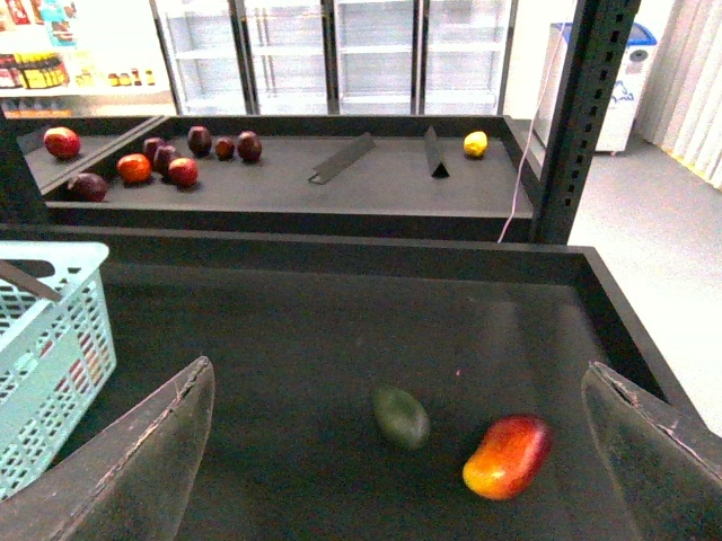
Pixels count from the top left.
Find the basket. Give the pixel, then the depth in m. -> (46, 371), 0.49 m
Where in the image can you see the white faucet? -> can't see any white faucet
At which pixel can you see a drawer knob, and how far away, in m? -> not in view
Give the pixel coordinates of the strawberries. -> strawberries not visible
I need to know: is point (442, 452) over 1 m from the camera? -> no
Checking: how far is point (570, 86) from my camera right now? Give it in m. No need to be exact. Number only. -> 0.67
